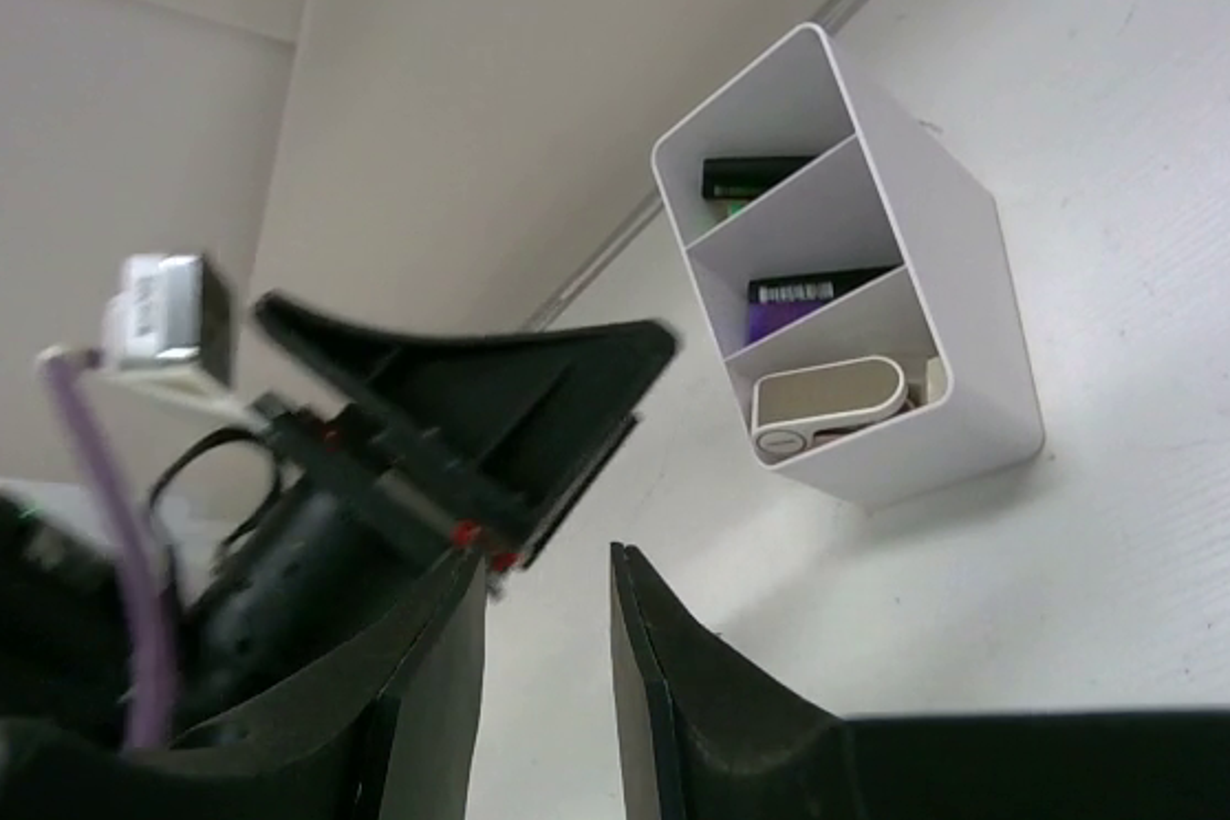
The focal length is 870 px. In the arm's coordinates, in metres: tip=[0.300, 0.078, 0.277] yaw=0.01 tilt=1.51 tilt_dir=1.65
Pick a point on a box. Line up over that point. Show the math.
Box: pixel (858, 294)
Going straight down, the gripper lands at: (1191, 781)
Error right in the picture ~ -0.016 m
Error up in the picture ~ 0.171 m
Picture right, in the arm's axes = (cos(yaw), sin(yaw)) = (cos(0.01), sin(0.01)) = (1.000, 0.010)
Picture up, in the arm's axes = (-sin(yaw), cos(yaw)) = (-0.010, 1.000)
Move = error right * picture right + error up * picture up = -0.016 * (1.000, 0.010) + 0.171 * (-0.010, 1.000) = (-0.018, 0.171) m
Goal = tip + move = (0.300, 0.078) + (-0.018, 0.171) = (0.282, 0.249) m
Length of the move = sqrt((-0.018)**2 + 0.171**2) = 0.172 m
Lined up before moving (within 0.02 m)? 0.172 >= 0.02, so no
